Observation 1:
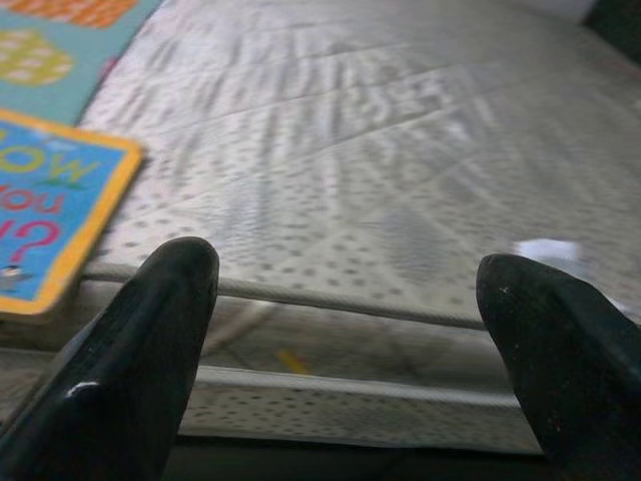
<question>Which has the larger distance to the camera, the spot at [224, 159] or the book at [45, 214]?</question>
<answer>Comparing how far the spot at [224, 159] and the book at [45, 214] are from the camera, the farther is the spot at [224, 159].</answer>
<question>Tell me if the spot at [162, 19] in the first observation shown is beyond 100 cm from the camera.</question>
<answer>no</answer>
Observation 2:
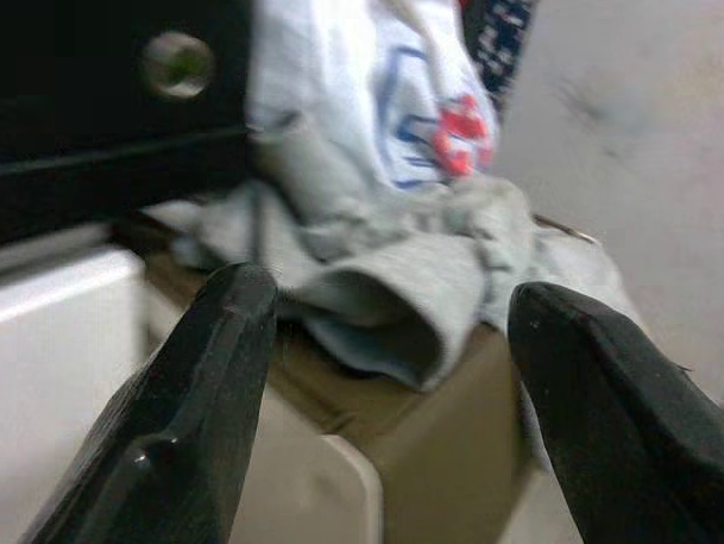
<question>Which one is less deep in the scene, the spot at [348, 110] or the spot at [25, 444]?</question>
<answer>Between the spot at [348, 110] and the spot at [25, 444], the one closer to the camera is the spot at [25, 444].</answer>
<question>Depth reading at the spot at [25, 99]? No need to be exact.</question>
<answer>The depth of the spot at [25, 99] is 15 cm.</answer>
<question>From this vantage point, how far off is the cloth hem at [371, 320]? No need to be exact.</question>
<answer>The cloth hem at [371, 320] sits 23 cm from the camera.</answer>
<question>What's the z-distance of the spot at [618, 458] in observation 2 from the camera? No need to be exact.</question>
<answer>The spot at [618, 458] in observation 2 is at a depth of 7 cm.</answer>
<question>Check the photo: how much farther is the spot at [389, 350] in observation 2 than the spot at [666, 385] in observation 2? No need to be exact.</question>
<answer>Subtracting the depth of the spot at [666, 385] in observation 2 from that of the spot at [389, 350] in observation 2 gives 17 cm.</answer>
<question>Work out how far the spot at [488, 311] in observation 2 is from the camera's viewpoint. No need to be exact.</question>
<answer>The camera's distance to the spot at [488, 311] in observation 2 comes out to 25 cm.</answer>
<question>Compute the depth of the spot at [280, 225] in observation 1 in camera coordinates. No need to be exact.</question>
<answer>The spot at [280, 225] in observation 1 appears at a camera distance of 35 cm.</answer>
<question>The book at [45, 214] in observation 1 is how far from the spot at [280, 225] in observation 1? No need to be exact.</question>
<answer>The spot at [280, 225] in observation 1 and the book at [45, 214] in observation 1 are 17 cm apart.</answer>
